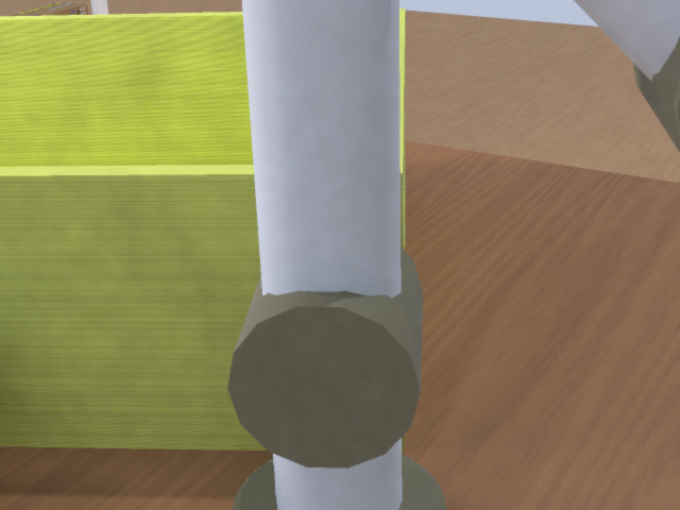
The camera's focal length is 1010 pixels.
Operator: Find the depth of point (429, 308). In centimeters, please. Just the number.
Robot: 73.6
Operator: Okay, point (73, 140) versus point (243, 177): which one's closer to the camera?
Robot: point (243, 177)
Operator: please estimate depth for point (345, 349)
In centimeters, please. Just the number.
Robot: 40.4
Operator: Roughly how far is point (230, 40) from point (133, 43) in the actual scene in centimeters? Just the number.
Robot: 8.5
Operator: Depth to point (230, 40), please. In centimeters, please. Just the number.
Robot: 87.5
Operator: Work out which of point (133, 43) and point (86, 452) is closer to the camera.
Robot: point (86, 452)
